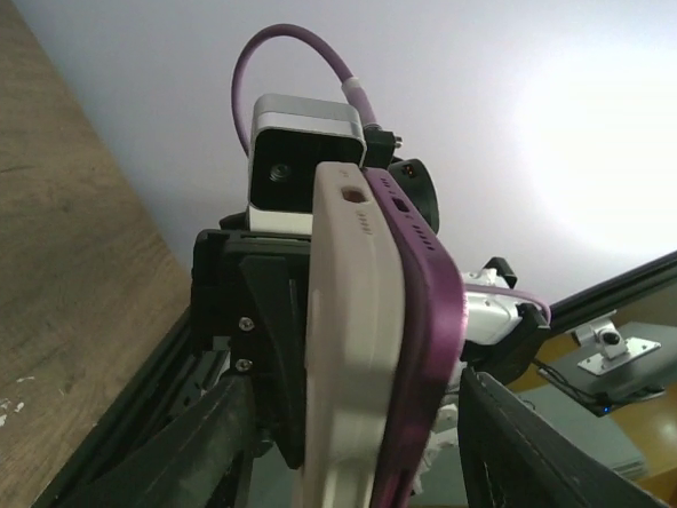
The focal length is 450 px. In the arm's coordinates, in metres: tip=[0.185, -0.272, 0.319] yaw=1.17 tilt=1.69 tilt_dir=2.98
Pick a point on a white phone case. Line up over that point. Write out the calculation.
White phone case: at (357, 284)
Going straight down, the gripper lands: left of the picture
Error right in the picture ≈ -0.026 m (measured parallel to the ground, though from here the point appears right of the landing spot)
Error up in the picture ≈ -0.015 m
Picture right, in the arm's axes = (cos(yaw), sin(yaw)) = (cos(1.17), sin(1.17)) = (0.390, 0.921)
Picture up, in the arm's axes = (-sin(yaw), cos(yaw)) = (-0.921, 0.390)
Move = error right · picture right + error up · picture up = -0.026 · (0.390, 0.921) + (-0.015) · (-0.921, 0.390) = (0.004, -0.030) m
New position = tip + move = (0.185, -0.272) + (0.004, -0.030) = (0.189, -0.302) m
Length of the move = √(0.004² + (-0.030)²) = 0.030 m
Lined up before the move (within 0.02 m)? 0.030 ≥ 0.02, so no
